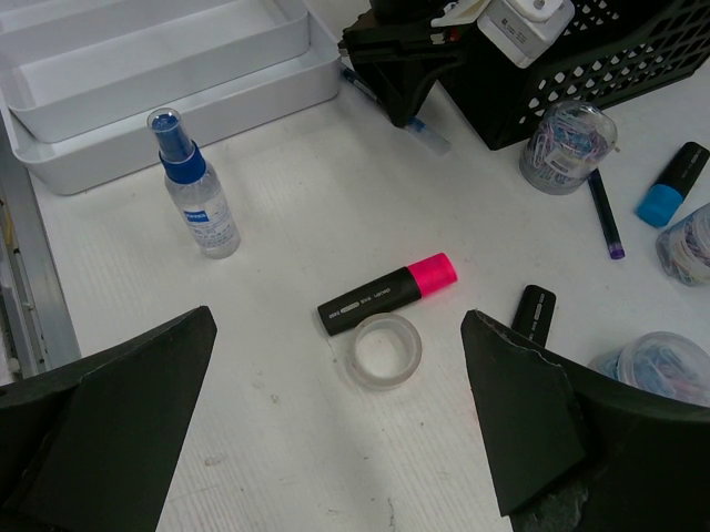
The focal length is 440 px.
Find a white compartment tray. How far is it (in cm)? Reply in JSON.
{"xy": [211, 120], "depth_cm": 35.3}
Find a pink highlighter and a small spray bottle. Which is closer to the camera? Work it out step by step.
Pink highlighter: pixel (388, 294), depth ~ 31.3 cm
Small spray bottle: pixel (198, 188), depth ~ 25.8 cm
Compare the depths: 25.8 < 31.3
Closer: small spray bottle
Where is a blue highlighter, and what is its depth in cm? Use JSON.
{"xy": [671, 188], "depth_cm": 36.6}
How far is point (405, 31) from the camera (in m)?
0.286
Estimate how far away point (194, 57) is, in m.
0.366
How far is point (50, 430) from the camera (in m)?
0.072
